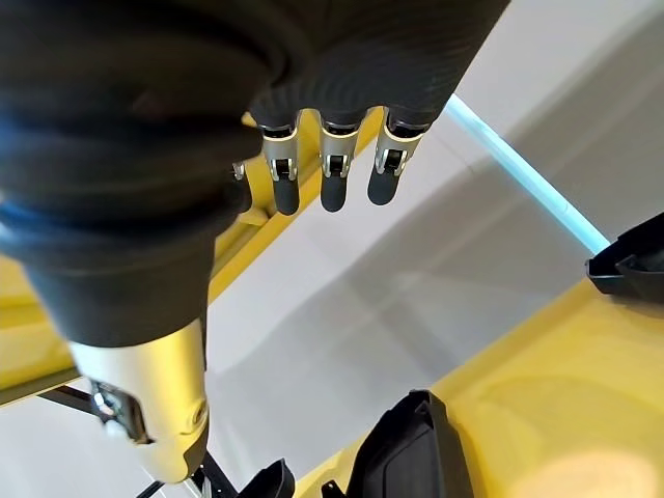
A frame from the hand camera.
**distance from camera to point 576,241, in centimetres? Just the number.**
55

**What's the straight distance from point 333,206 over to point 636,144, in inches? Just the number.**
23

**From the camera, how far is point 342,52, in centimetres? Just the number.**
7

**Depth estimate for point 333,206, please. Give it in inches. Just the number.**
8

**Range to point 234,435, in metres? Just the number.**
0.76

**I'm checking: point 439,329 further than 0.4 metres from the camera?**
yep

